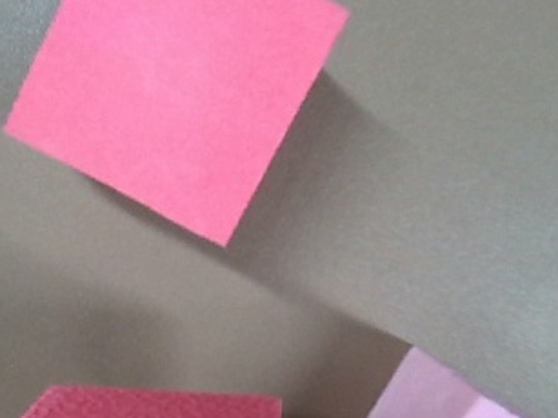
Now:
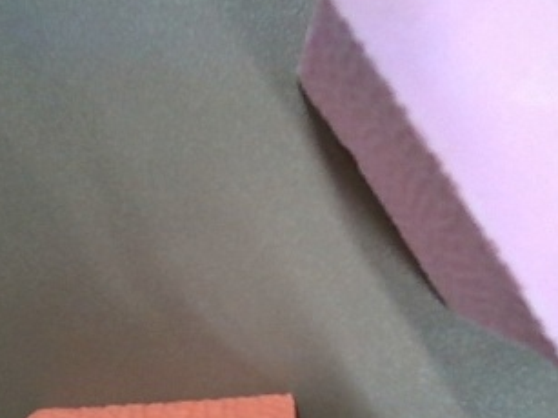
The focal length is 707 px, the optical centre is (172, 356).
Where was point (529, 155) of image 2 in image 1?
out of view
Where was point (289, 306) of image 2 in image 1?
out of view
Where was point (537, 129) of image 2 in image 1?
out of view
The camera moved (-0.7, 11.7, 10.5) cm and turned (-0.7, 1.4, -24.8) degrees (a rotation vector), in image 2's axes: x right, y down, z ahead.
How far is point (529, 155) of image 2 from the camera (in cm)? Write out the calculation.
Same point in image 1: out of view, so can't triangulate
Estimated depth ≈ 8.6 cm
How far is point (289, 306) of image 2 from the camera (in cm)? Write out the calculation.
Same point in image 1: out of view, so can't triangulate
Estimated depth ≈ 15.2 cm
